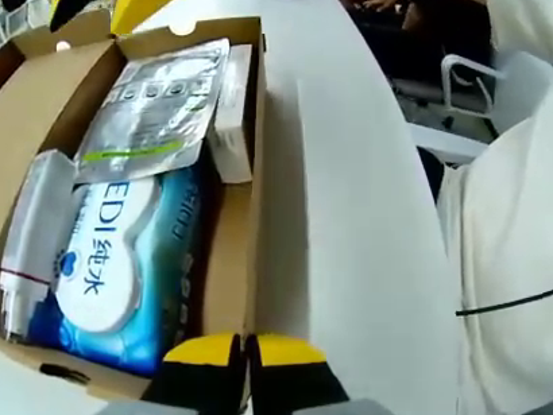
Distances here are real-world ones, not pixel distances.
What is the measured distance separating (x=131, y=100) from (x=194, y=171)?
90 mm

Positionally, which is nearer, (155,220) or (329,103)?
(155,220)

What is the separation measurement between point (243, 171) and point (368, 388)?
0.611 feet

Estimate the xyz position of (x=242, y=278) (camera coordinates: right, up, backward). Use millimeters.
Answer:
(-23, -49, -193)

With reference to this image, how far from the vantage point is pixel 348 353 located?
172mm

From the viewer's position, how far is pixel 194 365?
7.7 cm

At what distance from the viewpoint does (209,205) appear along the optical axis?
21.7cm

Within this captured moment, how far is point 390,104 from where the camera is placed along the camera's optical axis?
301 mm

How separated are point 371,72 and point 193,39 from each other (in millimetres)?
231

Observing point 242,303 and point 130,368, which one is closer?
point 130,368

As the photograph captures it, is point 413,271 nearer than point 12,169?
No

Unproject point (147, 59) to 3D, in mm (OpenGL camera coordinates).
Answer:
(-124, 150, -236)

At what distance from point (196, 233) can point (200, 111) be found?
86 millimetres

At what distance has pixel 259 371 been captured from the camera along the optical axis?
7.6 cm

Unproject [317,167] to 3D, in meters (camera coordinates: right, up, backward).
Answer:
(0.037, 0.035, -0.250)

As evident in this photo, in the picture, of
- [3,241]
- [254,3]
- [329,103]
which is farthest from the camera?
[254,3]

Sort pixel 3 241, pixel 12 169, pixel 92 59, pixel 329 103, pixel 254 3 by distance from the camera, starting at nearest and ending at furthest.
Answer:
pixel 3 241 < pixel 12 169 < pixel 92 59 < pixel 329 103 < pixel 254 3

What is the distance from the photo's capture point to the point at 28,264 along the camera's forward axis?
10.8 cm

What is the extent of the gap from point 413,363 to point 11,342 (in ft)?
0.856

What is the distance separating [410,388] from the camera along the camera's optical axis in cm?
15.7

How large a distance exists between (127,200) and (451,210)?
33.3 centimetres

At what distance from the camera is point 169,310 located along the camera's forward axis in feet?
0.474

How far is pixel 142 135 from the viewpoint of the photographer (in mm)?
178
